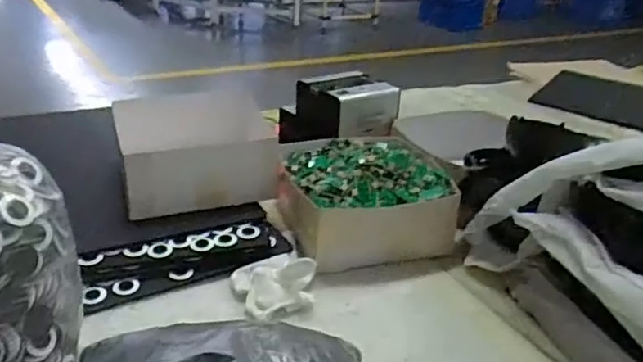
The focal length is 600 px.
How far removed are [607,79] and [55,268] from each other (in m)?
1.516

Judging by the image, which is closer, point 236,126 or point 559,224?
point 559,224

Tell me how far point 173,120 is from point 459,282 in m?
0.480

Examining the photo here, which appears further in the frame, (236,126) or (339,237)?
(236,126)

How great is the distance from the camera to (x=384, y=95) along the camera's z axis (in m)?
0.967

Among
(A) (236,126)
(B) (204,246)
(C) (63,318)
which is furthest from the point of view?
(A) (236,126)

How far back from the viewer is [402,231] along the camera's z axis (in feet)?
2.494

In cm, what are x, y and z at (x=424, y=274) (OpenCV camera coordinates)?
(13.3, 12.0, 77.5)

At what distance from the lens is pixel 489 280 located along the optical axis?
2.478ft

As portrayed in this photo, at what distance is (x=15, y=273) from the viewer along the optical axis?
0.456 metres

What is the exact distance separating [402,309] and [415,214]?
121 millimetres

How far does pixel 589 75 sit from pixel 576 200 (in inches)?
42.84

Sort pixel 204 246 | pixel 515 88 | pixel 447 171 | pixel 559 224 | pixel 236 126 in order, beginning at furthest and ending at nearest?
pixel 515 88, pixel 236 126, pixel 447 171, pixel 204 246, pixel 559 224

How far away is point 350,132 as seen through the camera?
0.951 metres

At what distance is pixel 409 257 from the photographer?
772mm

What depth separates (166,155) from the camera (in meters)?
0.743

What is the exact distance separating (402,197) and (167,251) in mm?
300

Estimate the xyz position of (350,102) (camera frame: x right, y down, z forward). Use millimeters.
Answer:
(45, -121, 932)

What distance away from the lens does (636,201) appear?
1.864 ft

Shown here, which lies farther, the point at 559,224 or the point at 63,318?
the point at 559,224

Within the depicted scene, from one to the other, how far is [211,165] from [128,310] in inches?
8.16

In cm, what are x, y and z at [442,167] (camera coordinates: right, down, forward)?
(17.3, -1.9, 85.7)

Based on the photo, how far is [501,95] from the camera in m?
1.455
